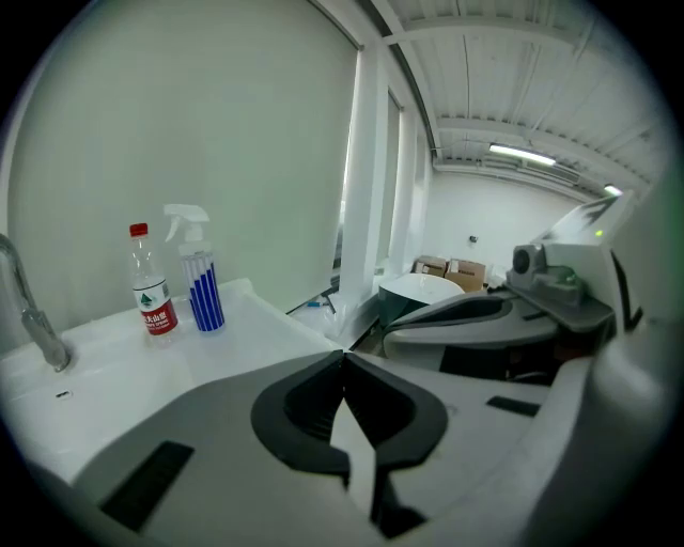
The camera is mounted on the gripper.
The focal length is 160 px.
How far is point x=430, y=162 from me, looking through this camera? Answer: Point x=430, y=162 is at a depth of 3.029 metres.
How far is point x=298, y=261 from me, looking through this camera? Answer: Point x=298, y=261 is at a depth of 0.903 metres.
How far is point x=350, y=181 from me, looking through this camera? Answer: Point x=350, y=181 is at a depth of 1.069 metres.
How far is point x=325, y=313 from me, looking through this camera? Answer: Point x=325, y=313 is at a depth of 0.898 metres.
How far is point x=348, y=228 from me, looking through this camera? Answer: Point x=348, y=228 is at a depth of 1.156 metres.
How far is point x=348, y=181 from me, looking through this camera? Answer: Point x=348, y=181 is at a depth of 1.071 metres.
